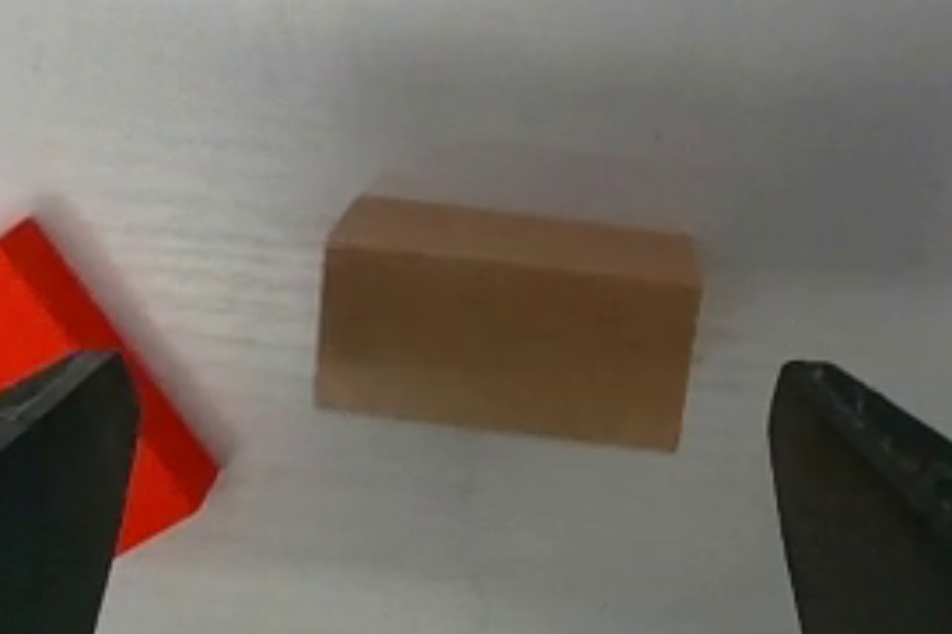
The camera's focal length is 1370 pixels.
<question>Reading this photo left to right like a line of text, which comes first, the red block at <5, 313> or the tan block at <463, 317>?</question>
<answer>The red block</answer>
<question>Two claims: the tan block at <463, 317> is to the left of the red block at <5, 313>, or the tan block at <463, 317> is to the right of the red block at <5, 313>, from the camera's view. Which direction appears in the true claim: right or left?</question>
<answer>Right</answer>
